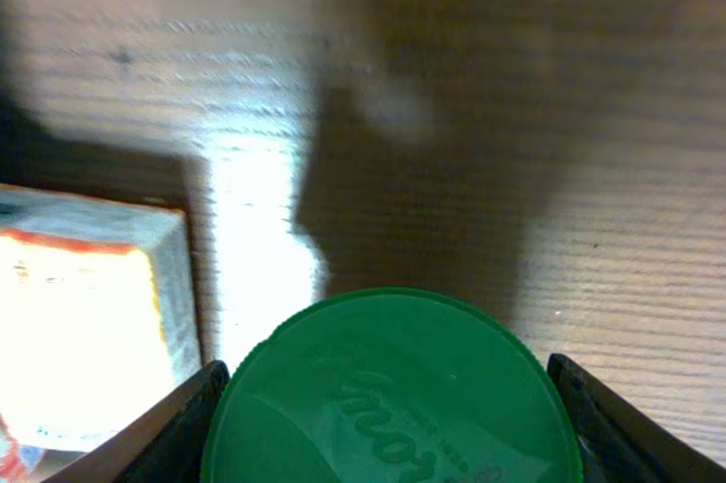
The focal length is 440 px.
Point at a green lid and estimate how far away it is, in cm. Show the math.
Pixel: (390, 390)
Opposite edges: (228, 385), (552, 385)
Span in the image = 552 − 228 = 324 px
Physical span ≈ 5.6 cm
Depth = focal length × physical span / span in the image = 440 × 5.6 / 324 = 7.6 cm
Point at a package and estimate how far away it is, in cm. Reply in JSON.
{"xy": [72, 269], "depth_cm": 9.4}
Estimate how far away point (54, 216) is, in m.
0.101
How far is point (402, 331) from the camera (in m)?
0.084
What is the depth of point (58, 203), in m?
0.107
